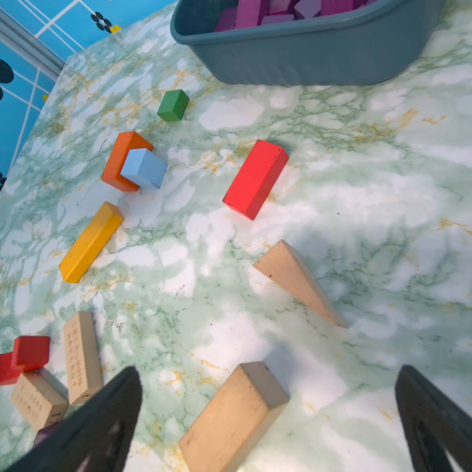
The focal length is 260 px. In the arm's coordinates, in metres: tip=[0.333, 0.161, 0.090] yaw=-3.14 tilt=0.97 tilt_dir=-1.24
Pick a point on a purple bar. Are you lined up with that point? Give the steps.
Purple bar: pixel (226, 18)
Spot straight below the gripper: (317, 373)
Offset right in the picture ≈ -0.064 m
Offset up in the picture ≈ 0.322 m
Picture right, in the arm's axes = (cos(yaw), sin(yaw)) = (cos(-3.14), sin(-3.14)) = (-1.000, -0.002)
Picture up, in the arm's axes = (-sin(yaw), cos(yaw)) = (0.002, -1.000)
Move = offset right * picture right + offset up * picture up = -0.064 * (-1.000, -0.002) + 0.322 * (0.002, -1.000) = (0.065, -0.322) m
New position = tip + move = (0.333, 0.161) + (0.065, -0.322) = (0.398, -0.161) m
Length of the move = sqrt(0.065^2 + (-0.322)^2) = 0.328 m
Lined up (within 0.02 m)? 0.328 >= 0.02, so no
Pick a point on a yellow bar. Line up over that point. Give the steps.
Yellow bar: pixel (98, 233)
Spot straight below the gripper: (317, 373)
Offset right in the picture ≈ -0.234 m
Offset up in the picture ≈ 0.124 m
Picture right, in the arm's axes = (cos(yaw), sin(yaw)) = (cos(-3.14), sin(-3.14)) = (-1.000, -0.002)
Picture up, in the arm's axes = (-sin(yaw), cos(yaw)) = (0.002, -1.000)
Move = offset right * picture right + offset up * picture up = -0.234 * (-1.000, -0.002) + 0.124 * (0.002, -1.000) = (0.234, -0.124) m
New position = tip + move = (0.333, 0.161) + (0.234, -0.124) = (0.567, 0.037) m
Length of the move = sqrt(0.234^2 + (-0.124)^2) = 0.265 m
Lined up before moving (within 0.02 m)? 0.265 >= 0.02, so no
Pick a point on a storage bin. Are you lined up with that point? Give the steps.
Storage bin: pixel (360, 46)
Spot straight below the gripper: (317, 373)
Offset right in the picture ≈ 0.056 m
Offset up in the picture ≈ 0.184 m
Picture right, in the arm's axes = (cos(yaw), sin(yaw)) = (cos(-3.14), sin(-3.14)) = (-1.000, -0.002)
Picture up, in the arm's axes = (-sin(yaw), cos(yaw)) = (0.002, -1.000)
Move = offset right * picture right + offset up * picture up = 0.056 * (-1.000, -0.002) + 0.184 * (0.002, -1.000) = (-0.056, -0.184) m
New position = tip + move = (0.333, 0.161) + (-0.056, -0.184) = (0.277, -0.023) m
Length of the move = sqrt((-0.056)^2 + (-0.184)^2) = 0.192 m
Lined up (within 0.02 m)? 0.192 >= 0.02, so no
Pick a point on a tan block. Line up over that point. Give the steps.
Tan block: pixel (82, 354)
Spot straight below the gripper: (317, 373)
Offset right in the picture ≈ -0.214 m
Offset up in the picture ≈ 0.009 m
Picture right, in the arm's axes = (cos(yaw), sin(yaw)) = (cos(-3.14), sin(-3.14)) = (-1.000, -0.002)
Picture up, in the arm's axes = (-sin(yaw), cos(yaw)) = (0.002, -1.000)
Move = offset right * picture right + offset up * picture up = -0.214 * (-1.000, -0.002) + 0.009 * (0.002, -1.000) = (0.214, -0.009) m
New position = tip + move = (0.333, 0.161) + (0.214, -0.009) = (0.547, 0.152) m
Length of the move = sqrt(0.214^2 + (-0.009)^2) = 0.214 m
Lined up before moving (within 0.02 m)? 0.214 >= 0.02, so no
